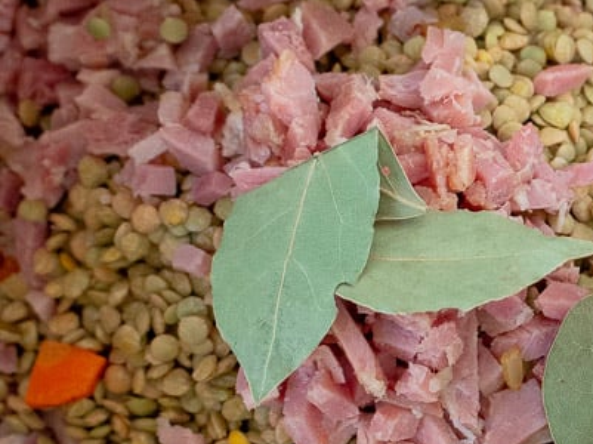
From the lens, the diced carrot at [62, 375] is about 38.7 centimetres away.
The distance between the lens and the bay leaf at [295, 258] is 35.5 centimetres.
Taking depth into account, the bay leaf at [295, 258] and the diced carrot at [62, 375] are 6.9 centimetres apart.
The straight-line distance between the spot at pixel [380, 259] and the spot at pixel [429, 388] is 2.9 centimetres.
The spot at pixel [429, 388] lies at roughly 36.0 centimetres from the camera.
